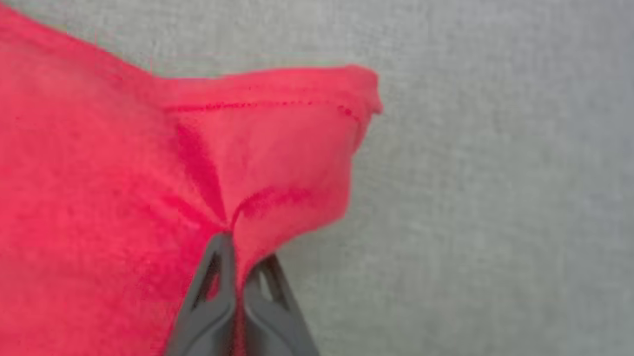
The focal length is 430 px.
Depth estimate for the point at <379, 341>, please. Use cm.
17

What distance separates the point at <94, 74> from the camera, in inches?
7

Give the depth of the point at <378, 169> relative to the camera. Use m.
0.18

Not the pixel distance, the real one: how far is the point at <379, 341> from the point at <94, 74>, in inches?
6

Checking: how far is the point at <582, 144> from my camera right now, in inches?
8

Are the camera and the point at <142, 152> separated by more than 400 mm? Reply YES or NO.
NO.

